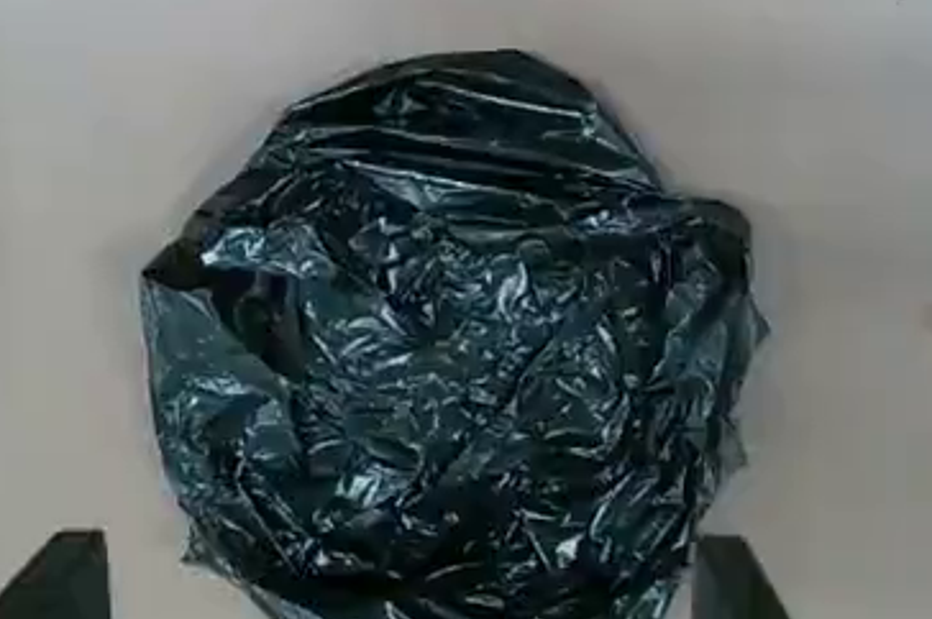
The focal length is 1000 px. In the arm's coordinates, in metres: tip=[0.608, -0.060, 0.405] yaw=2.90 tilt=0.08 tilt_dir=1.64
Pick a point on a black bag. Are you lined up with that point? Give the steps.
Black bag: pixel (451, 344)
Spot straight below the gripper: (438, 186)
Gap right in the picture: about 0.006 m
Gap up in the picture: about -0.093 m
Picture right, in the arm's axes = (cos(yaw), sin(yaw)) = (cos(2.90), sin(2.90)) = (-0.971, 0.239)
Picture up, in the arm's axes = (-sin(yaw), cos(yaw)) = (-0.239, -0.971)
Move = gap right * picture right + gap up * picture up = 0.006 * (-0.971, 0.239) + (-0.093) * (-0.239, -0.971) = (0.016, 0.092) m
Goal = tip + move = (0.608, -0.060) + (0.016, 0.092) = (0.624, 0.032) m
Length of the move = sqrt(0.016^2 + 0.092^2) = 0.093 m
Lined up (within 0.02 m)? 0.093 >= 0.02, so no
